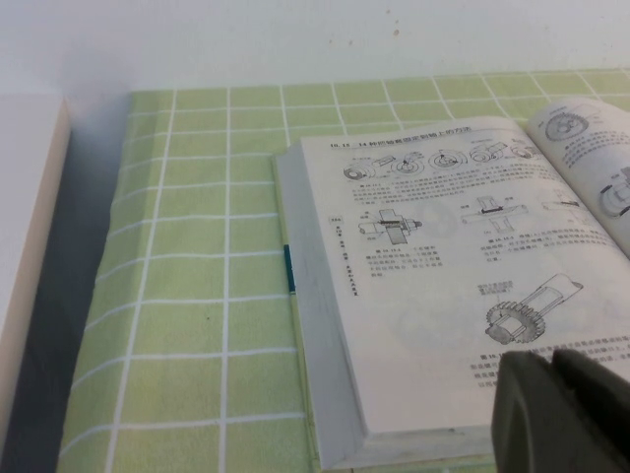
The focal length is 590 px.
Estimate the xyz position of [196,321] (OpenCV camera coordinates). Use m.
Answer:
(-0.063, 0.042, 0.326)

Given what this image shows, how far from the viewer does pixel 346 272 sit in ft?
1.077

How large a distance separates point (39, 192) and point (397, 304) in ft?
1.023

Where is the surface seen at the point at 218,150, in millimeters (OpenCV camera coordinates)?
(-79, -80, 506)

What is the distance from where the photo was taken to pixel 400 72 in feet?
2.037

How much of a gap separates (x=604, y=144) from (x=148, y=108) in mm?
395

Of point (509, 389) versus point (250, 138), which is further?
point (250, 138)

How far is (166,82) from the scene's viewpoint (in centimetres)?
59.3

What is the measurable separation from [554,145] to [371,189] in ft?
0.531

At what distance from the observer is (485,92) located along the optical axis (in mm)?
601

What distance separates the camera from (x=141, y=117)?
1.818 feet

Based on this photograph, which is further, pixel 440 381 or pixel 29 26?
pixel 29 26

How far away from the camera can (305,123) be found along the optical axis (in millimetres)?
547

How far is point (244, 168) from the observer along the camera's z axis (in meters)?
0.476

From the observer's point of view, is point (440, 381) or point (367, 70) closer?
point (440, 381)

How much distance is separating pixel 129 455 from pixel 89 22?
42.5cm

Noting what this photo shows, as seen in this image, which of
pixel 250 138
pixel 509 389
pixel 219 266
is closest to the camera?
pixel 509 389

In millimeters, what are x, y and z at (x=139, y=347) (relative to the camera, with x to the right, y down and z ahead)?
(-89, 54, 311)

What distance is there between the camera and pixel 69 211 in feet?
2.202

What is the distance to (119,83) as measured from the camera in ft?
1.927

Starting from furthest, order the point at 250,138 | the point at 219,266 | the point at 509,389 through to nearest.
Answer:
the point at 250,138 → the point at 219,266 → the point at 509,389

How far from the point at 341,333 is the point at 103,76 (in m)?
0.414

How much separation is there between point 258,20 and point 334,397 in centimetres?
41.1
